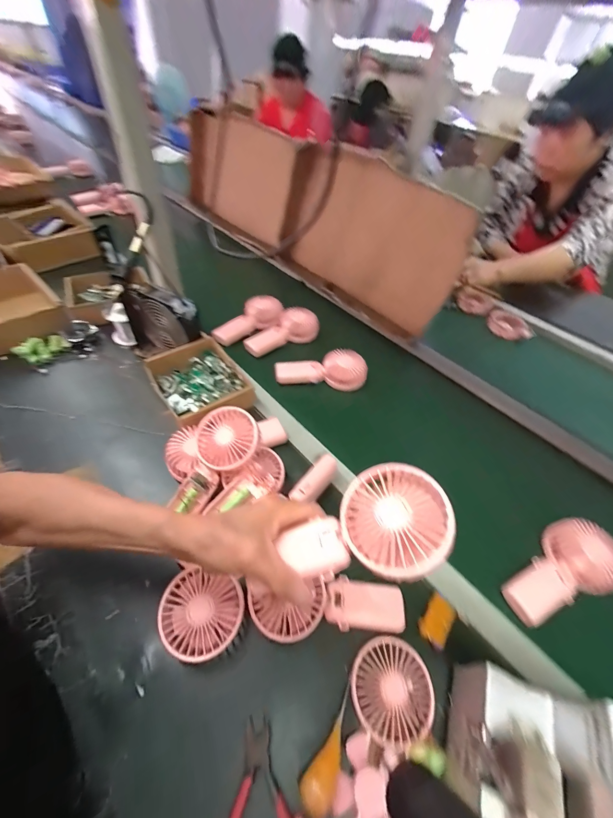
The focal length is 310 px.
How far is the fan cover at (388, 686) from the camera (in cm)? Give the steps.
Edge pixels: (396, 636), (396, 752)
Physical size ≈ 12.6 cm
Size in pixels = 752 - 636 = 116 px
Depth = focal length × physical size / size in pixels = 310 × 12.6 / 116 = 33.7 cm
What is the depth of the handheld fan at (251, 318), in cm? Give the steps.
Edge pixels: (211, 335), (281, 303)
Physical size ≈ 18.0 cm
Size in pixels = √((281 - 211)² + (335 - 303)²) = 77 px
Depth = focal length × physical size / size in pixels = 310 × 18.0 / 77 = 72.5 cm
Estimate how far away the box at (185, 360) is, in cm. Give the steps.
Edge pixels: (161, 398), (240, 367)
Physical size ≈ 15.7 cm
Size in pixels = √((240 - 161)² + (398 - 367)²) = 85 px
Depth = focal length × physical size / size in pixels = 310 × 15.7 / 85 = 57.3 cm
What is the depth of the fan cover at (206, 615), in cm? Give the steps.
Edge pixels: (196, 566), (196, 664)
Physical size ≈ 10.8 cm
Size in pixels = 664 - 566 = 98 px
Depth = focal length × physical size / size in pixels = 310 × 10.8 / 98 = 34.2 cm
